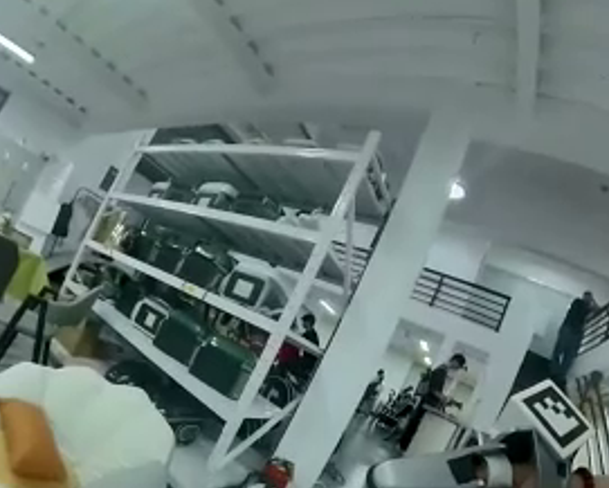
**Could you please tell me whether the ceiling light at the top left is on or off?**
It is on.

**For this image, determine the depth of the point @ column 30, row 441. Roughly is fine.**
~2 ft

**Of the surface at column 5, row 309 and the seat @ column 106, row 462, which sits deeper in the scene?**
The surface at column 5, row 309

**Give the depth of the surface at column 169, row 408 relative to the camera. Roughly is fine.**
~5 ft

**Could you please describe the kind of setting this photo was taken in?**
It was taken indoors, in a large workshop-like space with white walls and a high ceiling.

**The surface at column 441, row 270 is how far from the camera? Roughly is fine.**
~25 ft

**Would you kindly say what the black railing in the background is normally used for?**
It is normally used to keep people from falling off a raised edge.

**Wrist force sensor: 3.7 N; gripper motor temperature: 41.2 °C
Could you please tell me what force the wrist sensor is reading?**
The wrist force sensor is reading 3.7 N.

